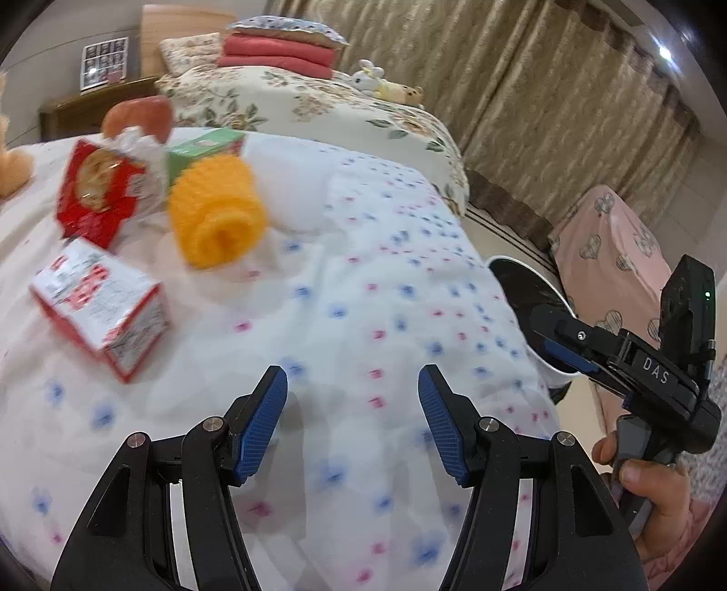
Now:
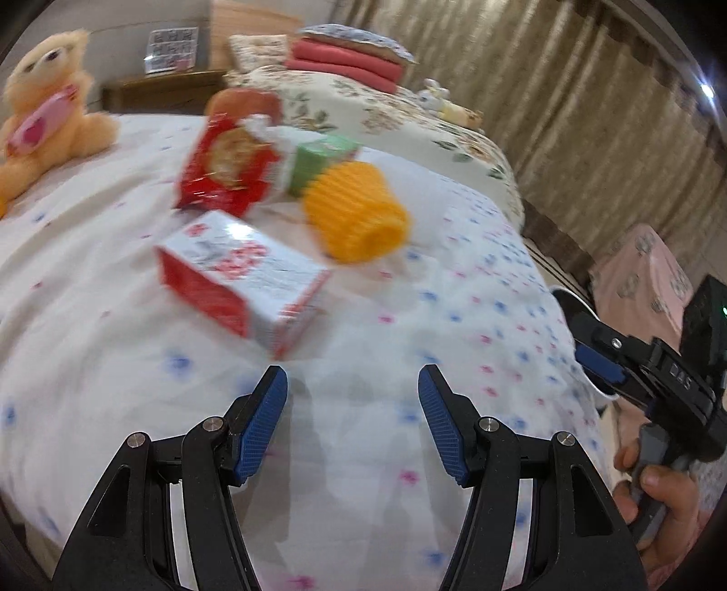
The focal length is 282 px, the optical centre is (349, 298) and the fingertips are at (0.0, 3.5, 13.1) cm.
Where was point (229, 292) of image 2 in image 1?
[73, 322]
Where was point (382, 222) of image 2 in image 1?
[218, 219]
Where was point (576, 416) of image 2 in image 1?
[519, 412]
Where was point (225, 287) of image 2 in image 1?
[67, 318]
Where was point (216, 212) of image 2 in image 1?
[76, 241]
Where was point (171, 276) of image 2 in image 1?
[47, 310]
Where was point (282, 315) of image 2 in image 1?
[105, 341]
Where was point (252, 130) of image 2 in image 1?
[119, 146]
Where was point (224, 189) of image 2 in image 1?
[93, 213]
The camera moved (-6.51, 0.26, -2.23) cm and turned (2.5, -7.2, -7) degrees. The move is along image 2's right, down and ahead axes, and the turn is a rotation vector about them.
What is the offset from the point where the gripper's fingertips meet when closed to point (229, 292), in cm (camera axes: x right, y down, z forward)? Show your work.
Match in image 1: (73, 322)
Lens distortion: too large to triangulate
Depth by eye ≈ 11.9 cm
Right of the camera ≈ -5.4 cm
Down from the camera ≈ -0.3 cm
Offset = (right, down, depth) − fingertips = (-5.4, -0.3, 11.9) − (0.0, 3.5, 13.1) = (-5.4, -3.8, -1.2) cm
Is that point where the fingertips would close? no
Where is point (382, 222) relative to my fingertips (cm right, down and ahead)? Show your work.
Match in image 1: (218, 219)
Lens distortion: too large to triangulate
Depth by eye ≈ 16.5 cm
Right of the camera ≈ 2.0 cm
Down from the camera ≈ -4.6 cm
Offset = (right, down, depth) − fingertips = (2.0, -4.6, 16.5) − (0.0, 3.5, 13.1) = (2.0, -8.1, 3.4) cm
Is that point where the fingertips would close? no
